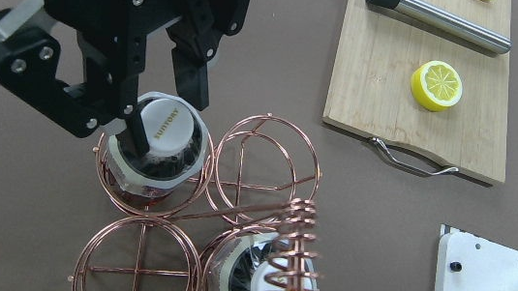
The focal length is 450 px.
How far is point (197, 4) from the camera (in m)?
0.22
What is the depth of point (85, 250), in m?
0.41
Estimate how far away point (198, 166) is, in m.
0.32
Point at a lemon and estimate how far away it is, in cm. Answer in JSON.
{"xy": [436, 80], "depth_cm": 54.2}
